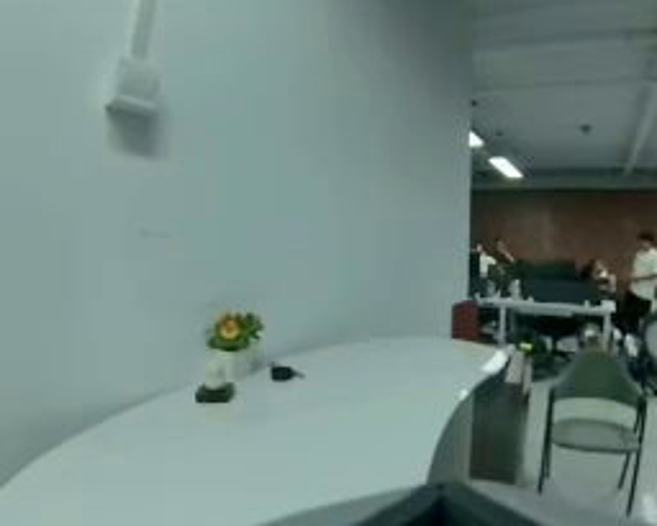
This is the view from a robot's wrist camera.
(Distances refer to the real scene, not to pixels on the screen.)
1. What distance is there between the spot at pixel 545,39 and the spot at pixel 442,142?
131 centimetres
2. How much depth separates the spot at pixel 445,178 from the spot at pixel 560,70?
65 centimetres
3. Can you see whether the spot at pixel 442,142 or the spot at pixel 314,260 is farther from the camera?
the spot at pixel 442,142
4. What's the distance from my viewpoint to the spot at pixel 522,221?
428 centimetres
5. Depth-wise, how much farther is the spot at pixel 545,39 than the spot at pixel 242,409?
146 centimetres
